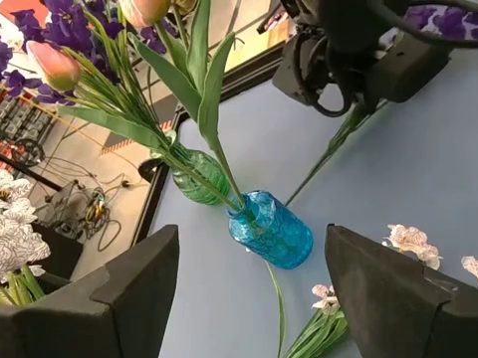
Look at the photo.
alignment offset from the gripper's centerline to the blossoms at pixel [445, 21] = 9.1 in right; 4.0 in up
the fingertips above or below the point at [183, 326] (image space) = above
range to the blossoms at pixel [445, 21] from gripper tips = 15.1 in
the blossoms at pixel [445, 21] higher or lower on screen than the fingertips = higher
